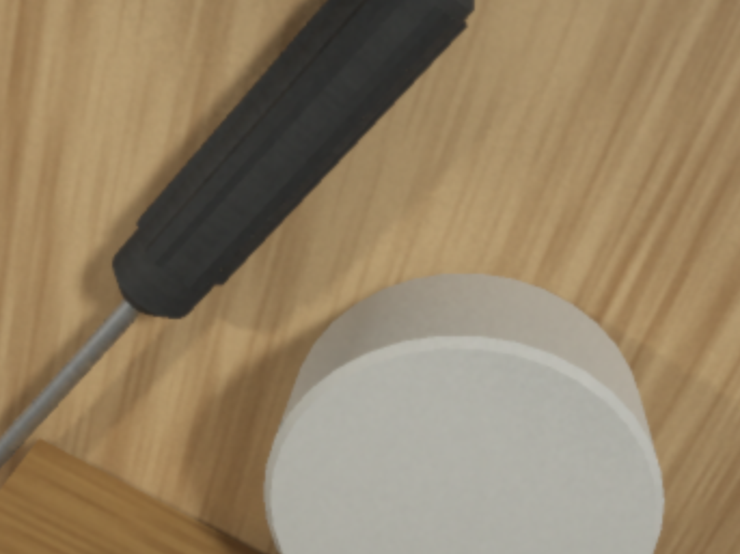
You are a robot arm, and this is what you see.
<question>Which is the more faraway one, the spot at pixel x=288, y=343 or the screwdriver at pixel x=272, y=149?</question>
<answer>the spot at pixel x=288, y=343</answer>
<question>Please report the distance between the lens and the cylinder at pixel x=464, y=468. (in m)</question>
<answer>0.129 meters</answer>
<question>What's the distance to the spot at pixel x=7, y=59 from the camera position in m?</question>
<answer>0.136 meters</answer>
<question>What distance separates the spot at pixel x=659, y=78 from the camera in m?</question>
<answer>0.126 meters</answer>
